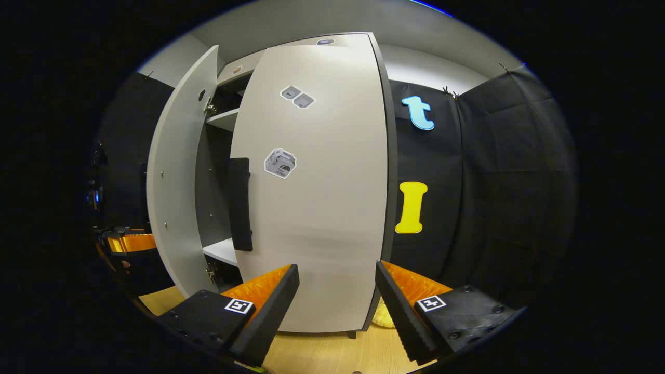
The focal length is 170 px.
Measure how far the point at (395, 167) and the point at (444, 147) are from each other. Answer in centimetres. Answer in a sentence.
Answer: The distance of the point at (395, 167) from the point at (444, 147) is about 78.7 centimetres.
Checking: how far is the point at (215, 112) from my camera right now (centimetres)? Answer in a sentence.
Answer: The point at (215, 112) lies at roughly 36.8 centimetres from the camera.
Tell me if the point at (398, 116) is farther away than the point at (370, 116).
Answer: yes
Looking at this photo, is the point at (444, 147) or the point at (240, 125) farther from where the picture was taken? Answer in a sentence.
Answer: Looking at the point at (444, 147) and the point at (240, 125), the one further back is the point at (444, 147).
What depth does the camera see the point at (395, 167) at (centimetres)? Answer in a sentence.
Answer: In this image, the depth of the point at (395, 167) is roughly 24.4 centimetres.
Kindly provide the distance between the point at (240, 125) and the point at (398, 116). Answer in centimetres. Answer in a sentence.
Answer: Between the point at (240, 125) and the point at (398, 116), the distance is 84.4 centimetres.
Give the depth of the point at (357, 271) relative to the camera. Answer in centimetres. Answer in a sentence.
Answer: In camera coordinates, the point at (357, 271) has a depth of 25.1 centimetres.
I'm wondering how far the point at (215, 112) is from the point at (357, 271). Answer in centimetres. Answer in a sentence.
Answer: The point at (215, 112) lies at a distance from the point at (357, 271) of about 62.2 centimetres.
